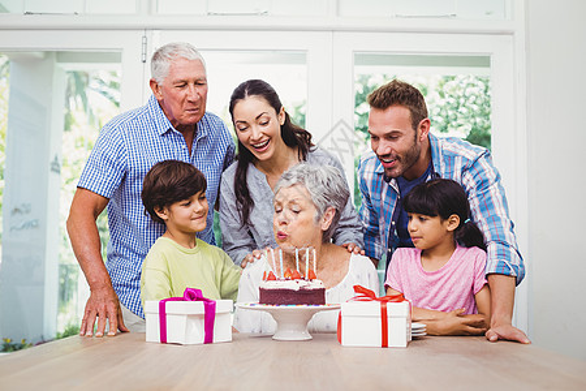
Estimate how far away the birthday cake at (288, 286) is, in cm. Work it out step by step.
Opposite edges: (258, 288), (325, 288)
True span ≈ 20.5 cm
Apparent span = 325 - 258 = 67 px
Focal length ≈ 650 px
Depth = focal length * true span / apparent span = 650 * 20.5 / 67 = 198.9 cm
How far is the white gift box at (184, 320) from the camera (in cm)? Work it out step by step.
Opposite edges: (145, 323), (233, 322)
True span ≈ 25.7 cm
Apparent span = sqrt((233 - 145)^2 + (323 - 322)^2) = 88 px
Depth = focal length * true span / apparent span = 650 * 25.7 / 88 = 189.8 cm
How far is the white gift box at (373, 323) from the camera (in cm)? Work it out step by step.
Opposite edges: (338, 324), (411, 324)
True span ≈ 20.8 cm
Apparent span = 411 - 338 = 73 px
Depth = focal length * true span / apparent span = 650 * 20.8 / 73 = 185.2 cm
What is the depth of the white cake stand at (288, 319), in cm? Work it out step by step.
Opposite edges: (236, 308), (339, 310)
True span ≈ 31.8 cm
Apparent span = sqrt((339 - 236)^2 + (310 - 308)^2) = 103 px
Depth = focal length * true span / apparent span = 650 * 31.8 / 103 = 200.7 cm
